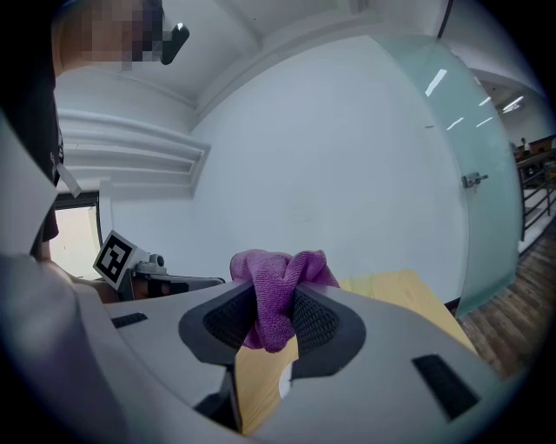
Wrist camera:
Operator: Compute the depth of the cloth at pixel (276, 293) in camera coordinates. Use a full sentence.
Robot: The z-distance from the camera to the cloth at pixel (276, 293) is 9.3 cm.
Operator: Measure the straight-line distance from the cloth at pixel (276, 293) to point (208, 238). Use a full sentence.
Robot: Going straight from the cloth at pixel (276, 293) to point (208, 238) covers 156.9 cm.
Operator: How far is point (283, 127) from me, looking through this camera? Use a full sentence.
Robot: From where the picture was taken, point (283, 127) is about 88.5 cm away.
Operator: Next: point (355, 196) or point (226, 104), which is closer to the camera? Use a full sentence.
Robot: Between point (355, 196) and point (226, 104), the lens is nearest to point (355, 196).
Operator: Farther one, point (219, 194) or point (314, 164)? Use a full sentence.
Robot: Between point (219, 194) and point (314, 164), the object deeper in the scene is point (219, 194).
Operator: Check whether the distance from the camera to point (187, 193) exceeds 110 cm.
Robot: yep
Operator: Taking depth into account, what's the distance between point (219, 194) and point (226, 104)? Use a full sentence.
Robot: A string stretched from point (219, 194) to point (226, 104) would measure 101.8 cm.
